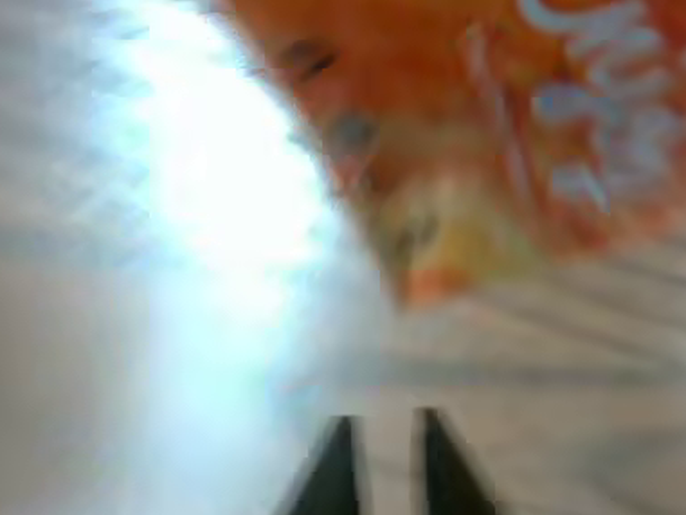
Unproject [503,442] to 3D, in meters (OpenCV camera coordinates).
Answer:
(0.043, 0.049, 0.154)

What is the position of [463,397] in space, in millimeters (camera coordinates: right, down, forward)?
(29, 34, 140)

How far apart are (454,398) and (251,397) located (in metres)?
0.048

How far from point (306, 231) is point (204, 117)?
2.7cm

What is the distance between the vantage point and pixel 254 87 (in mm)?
85

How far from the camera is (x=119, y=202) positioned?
9.9 cm

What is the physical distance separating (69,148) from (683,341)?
127 millimetres

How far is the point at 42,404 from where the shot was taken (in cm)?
14.1

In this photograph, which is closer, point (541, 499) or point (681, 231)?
point (681, 231)

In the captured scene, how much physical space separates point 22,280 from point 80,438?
0.190 ft

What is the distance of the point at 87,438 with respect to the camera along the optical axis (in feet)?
0.498

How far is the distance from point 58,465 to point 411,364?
10.2 centimetres

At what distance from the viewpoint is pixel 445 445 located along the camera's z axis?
8.0 cm

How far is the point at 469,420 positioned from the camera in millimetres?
147

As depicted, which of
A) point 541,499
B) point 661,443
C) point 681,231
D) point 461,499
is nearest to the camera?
point 461,499

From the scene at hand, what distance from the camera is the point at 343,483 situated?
72 mm

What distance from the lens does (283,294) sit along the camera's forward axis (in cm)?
11.5

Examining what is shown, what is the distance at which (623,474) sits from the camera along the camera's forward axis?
0.168 m

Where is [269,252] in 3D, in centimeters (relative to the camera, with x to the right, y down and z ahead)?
(-1.3, -0.1, 10.7)

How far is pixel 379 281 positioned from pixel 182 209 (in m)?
0.038

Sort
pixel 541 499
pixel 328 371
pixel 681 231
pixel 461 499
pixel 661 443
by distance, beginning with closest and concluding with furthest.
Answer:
pixel 461 499 < pixel 681 231 < pixel 328 371 < pixel 661 443 < pixel 541 499

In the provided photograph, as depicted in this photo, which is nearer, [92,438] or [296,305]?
[296,305]

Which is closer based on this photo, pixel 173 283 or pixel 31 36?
pixel 31 36
